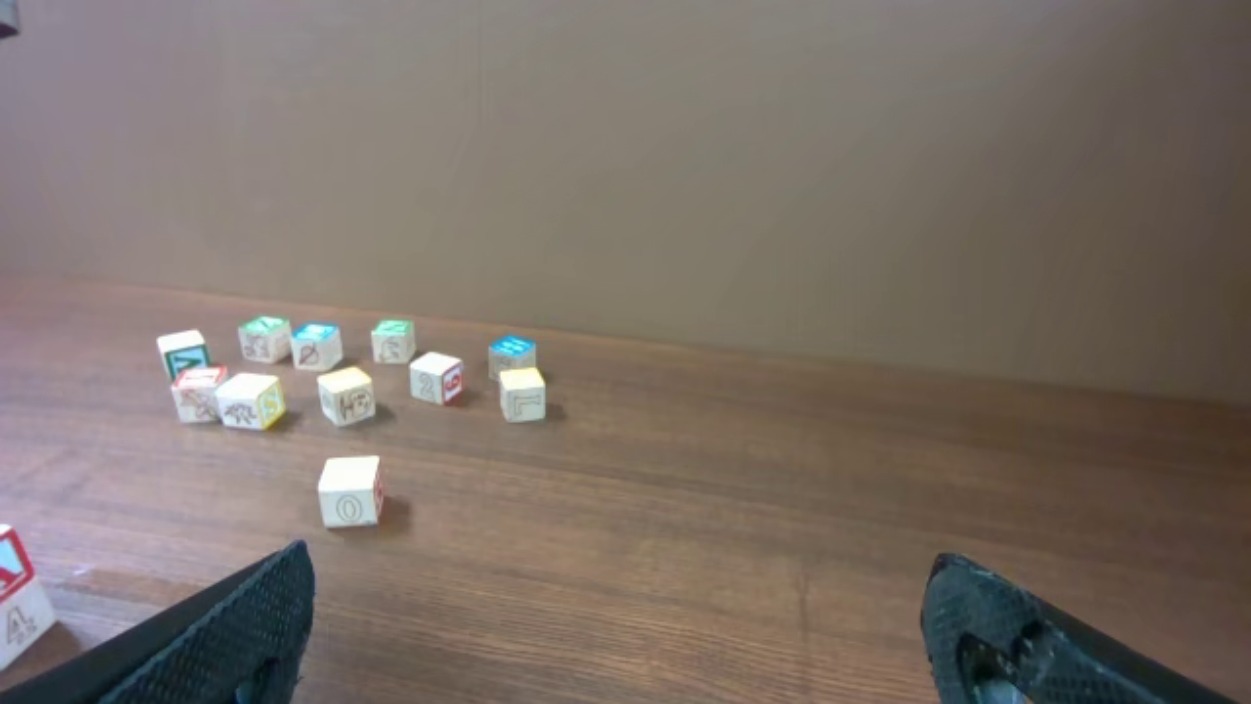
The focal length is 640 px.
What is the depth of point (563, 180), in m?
0.59
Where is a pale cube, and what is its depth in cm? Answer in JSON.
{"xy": [522, 390], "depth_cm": 48.1}
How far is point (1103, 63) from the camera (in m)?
0.49
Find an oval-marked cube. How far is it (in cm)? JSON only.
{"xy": [249, 401], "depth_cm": 44.6}
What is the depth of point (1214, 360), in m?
0.57
